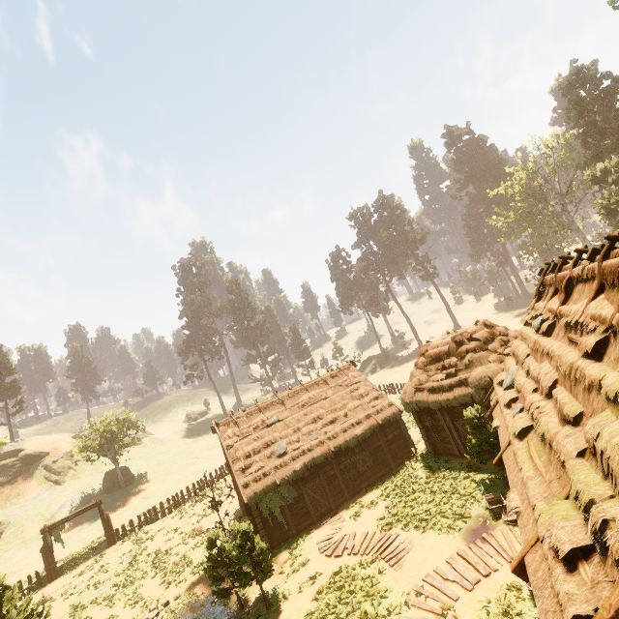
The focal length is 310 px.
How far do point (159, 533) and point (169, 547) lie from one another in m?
2.64

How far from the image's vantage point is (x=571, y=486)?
5.24m

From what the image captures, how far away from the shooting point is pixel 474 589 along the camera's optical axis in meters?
9.48

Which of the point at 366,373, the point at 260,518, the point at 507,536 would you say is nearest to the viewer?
the point at 507,536

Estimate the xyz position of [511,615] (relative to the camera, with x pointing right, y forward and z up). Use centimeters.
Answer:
(540, 829, -820)

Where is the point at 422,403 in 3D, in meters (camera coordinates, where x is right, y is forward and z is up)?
(6.66, 18.28, -5.57)

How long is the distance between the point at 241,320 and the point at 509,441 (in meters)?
70.5

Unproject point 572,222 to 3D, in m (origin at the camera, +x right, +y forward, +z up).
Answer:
(38.63, 45.53, 12.73)

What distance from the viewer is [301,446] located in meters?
20.7

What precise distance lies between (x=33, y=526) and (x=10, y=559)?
16.2ft

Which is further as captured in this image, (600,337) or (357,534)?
(357,534)

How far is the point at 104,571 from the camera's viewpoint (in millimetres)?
21438

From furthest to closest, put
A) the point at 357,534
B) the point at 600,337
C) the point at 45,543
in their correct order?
the point at 45,543 → the point at 357,534 → the point at 600,337

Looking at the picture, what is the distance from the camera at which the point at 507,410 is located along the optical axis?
407 inches

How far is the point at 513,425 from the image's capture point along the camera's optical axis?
862 centimetres

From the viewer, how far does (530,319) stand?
42.7 ft

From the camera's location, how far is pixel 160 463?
47438 mm

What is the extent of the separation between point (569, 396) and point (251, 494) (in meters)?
17.5

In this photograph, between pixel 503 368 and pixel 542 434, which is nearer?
pixel 542 434

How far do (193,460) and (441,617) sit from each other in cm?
4449

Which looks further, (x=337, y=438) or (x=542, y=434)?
(x=337, y=438)

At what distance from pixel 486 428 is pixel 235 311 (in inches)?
2724

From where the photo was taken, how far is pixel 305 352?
77.7 m
